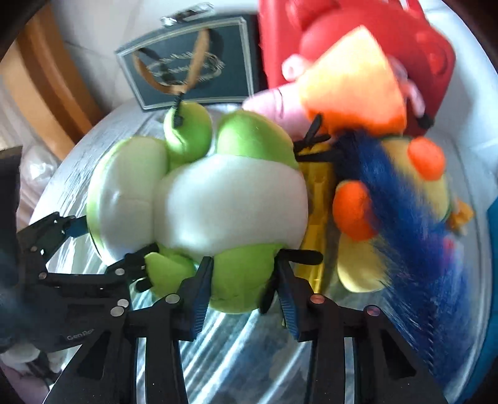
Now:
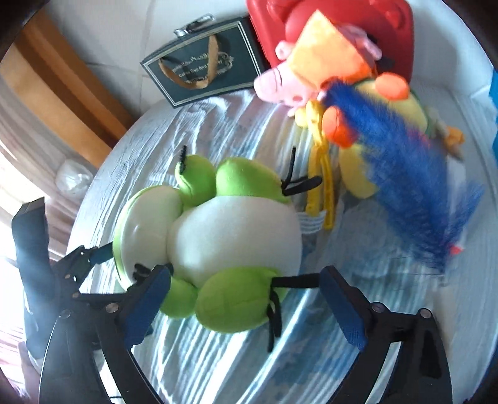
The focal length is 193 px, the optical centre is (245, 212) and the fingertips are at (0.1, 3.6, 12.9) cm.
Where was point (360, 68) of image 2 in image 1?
[394, 119]
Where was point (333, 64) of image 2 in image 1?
[362, 104]
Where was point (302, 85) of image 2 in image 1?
[309, 122]
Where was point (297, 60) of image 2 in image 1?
[312, 86]
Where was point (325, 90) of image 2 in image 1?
[339, 136]
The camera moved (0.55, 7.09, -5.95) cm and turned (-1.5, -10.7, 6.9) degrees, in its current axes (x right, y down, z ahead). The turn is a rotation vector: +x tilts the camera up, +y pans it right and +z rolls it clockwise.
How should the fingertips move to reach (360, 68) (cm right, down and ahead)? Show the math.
Same point in image 1: (394, 119)
Lens distortion: noticeable, but triangulation still works here
Corrected for the turn = (394, 119) rotated by (1.5, 10.7, -6.9) degrees = (449, 71)
Disparity in x = 449 - 360 = 89 px
Pixels from centre = 449 - 245 = 204 px
Depth = (focal length * move right - pixels from centre * move ahead) / disparity = (193 * 0.55 - 204 * (-5.95)) / 89 = (106.15 - (-1213.8)) / 89 = 1319.95 / 89 = 14.8 cm
Right of the camera ≈ 13.5 cm
Down from the camera ≈ -16.9 cm
From the fingertips = (right, down, depth) - fingertips = (13.5, -16.9, 14.8) - (0.1, 3.6, 12.9) = (13.4, -20.5, 1.9) cm
Between the fingers? no
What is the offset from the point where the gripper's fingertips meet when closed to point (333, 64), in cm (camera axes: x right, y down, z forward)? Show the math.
Same point in image 1: (362, 104)
Lens distortion: too large to triangulate
Estimated depth ≈ 16.6 cm
Right of the camera ≈ 10.8 cm
Down from the camera ≈ -18.2 cm
From the fingertips = (right, down, depth) - fingertips = (10.8, -18.2, 16.6) - (0.1, 3.6, 12.9) = (10.7, -21.8, 3.7) cm
Between the fingers? no
